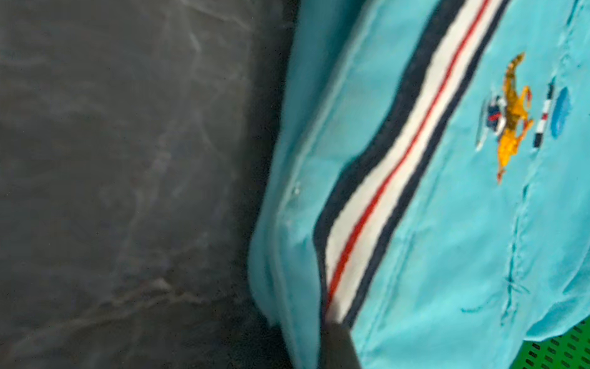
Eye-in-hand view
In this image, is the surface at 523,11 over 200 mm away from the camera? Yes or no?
No
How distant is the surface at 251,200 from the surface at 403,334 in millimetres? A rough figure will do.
61
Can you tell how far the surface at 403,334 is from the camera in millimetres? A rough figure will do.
122
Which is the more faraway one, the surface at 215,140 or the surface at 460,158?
surface at 460,158
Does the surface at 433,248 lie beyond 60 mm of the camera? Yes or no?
Yes
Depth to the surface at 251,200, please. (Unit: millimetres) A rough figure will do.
87
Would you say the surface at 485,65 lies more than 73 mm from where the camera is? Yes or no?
Yes
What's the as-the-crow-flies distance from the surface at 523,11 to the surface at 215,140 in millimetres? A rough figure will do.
83
